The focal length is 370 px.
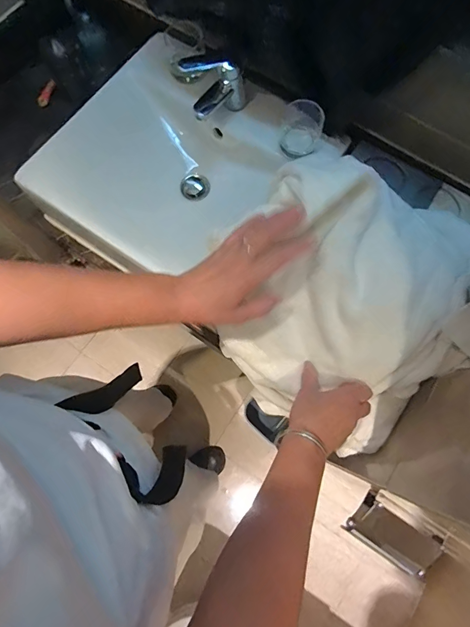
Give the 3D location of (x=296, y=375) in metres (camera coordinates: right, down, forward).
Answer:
(0.088, 0.089, 0.534)

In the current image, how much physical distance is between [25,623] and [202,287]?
289 millimetres

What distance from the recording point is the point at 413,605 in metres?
1.08

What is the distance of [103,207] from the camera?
0.86m

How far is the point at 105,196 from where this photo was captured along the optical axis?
849 millimetres

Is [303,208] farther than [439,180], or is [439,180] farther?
[439,180]

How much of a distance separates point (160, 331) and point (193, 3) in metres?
0.95

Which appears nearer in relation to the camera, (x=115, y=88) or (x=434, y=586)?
(x=115, y=88)

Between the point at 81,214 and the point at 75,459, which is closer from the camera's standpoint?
the point at 75,459

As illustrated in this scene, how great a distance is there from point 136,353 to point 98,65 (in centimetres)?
84.7

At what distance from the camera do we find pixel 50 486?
0.802 ft

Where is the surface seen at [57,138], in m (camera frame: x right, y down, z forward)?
(-0.328, -0.324, 0.687)

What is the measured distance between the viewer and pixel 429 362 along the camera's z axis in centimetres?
47.4

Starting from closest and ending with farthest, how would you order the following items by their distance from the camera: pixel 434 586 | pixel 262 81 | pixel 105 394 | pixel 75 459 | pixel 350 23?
pixel 75 459 → pixel 105 394 → pixel 350 23 → pixel 262 81 → pixel 434 586

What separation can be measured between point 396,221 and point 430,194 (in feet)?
0.80

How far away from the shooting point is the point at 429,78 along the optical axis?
0.58 m

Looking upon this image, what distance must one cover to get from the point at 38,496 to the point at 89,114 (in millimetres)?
693

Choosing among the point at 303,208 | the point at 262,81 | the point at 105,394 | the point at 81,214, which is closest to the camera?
the point at 303,208

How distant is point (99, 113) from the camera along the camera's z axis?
70.3 cm

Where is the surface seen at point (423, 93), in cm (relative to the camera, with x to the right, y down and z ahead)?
(30.7, -35.9, 59.6)

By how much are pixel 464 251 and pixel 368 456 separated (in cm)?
33.9

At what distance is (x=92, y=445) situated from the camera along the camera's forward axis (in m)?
0.31

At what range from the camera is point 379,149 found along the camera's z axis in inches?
26.29
